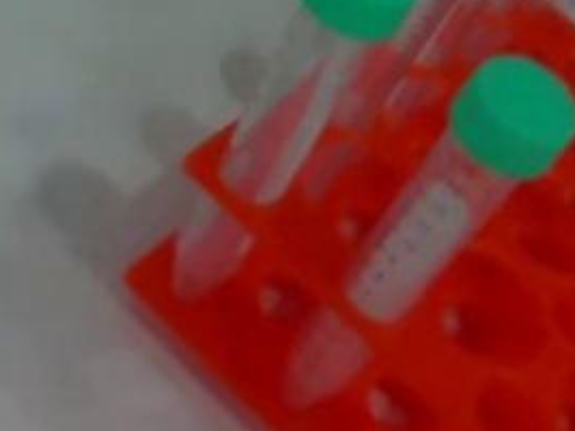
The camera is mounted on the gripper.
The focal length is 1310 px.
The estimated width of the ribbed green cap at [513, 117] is 2 centimetres.
